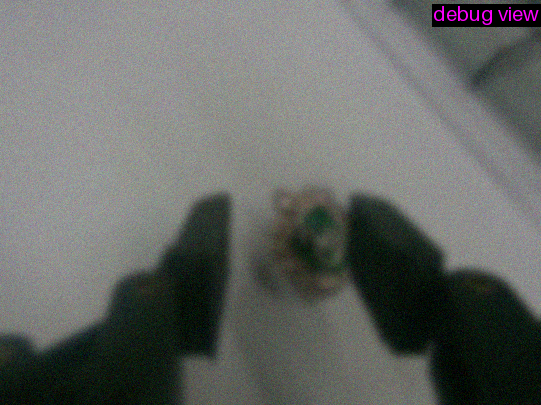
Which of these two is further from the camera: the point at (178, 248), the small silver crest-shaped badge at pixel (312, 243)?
small silver crest-shaped badge at pixel (312, 243)
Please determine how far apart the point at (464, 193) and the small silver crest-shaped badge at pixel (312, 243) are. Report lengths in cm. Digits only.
7.6
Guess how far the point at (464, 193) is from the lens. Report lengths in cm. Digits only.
15.4
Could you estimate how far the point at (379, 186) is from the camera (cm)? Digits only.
14.8
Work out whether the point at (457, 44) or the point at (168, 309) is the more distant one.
point at (457, 44)
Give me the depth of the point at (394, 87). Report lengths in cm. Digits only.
16.9
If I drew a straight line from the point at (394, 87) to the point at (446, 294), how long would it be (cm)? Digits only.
12.6
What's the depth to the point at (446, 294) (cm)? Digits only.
6.7
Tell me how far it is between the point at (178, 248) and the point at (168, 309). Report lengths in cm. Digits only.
1.4
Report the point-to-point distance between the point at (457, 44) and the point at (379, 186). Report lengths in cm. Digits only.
9.5
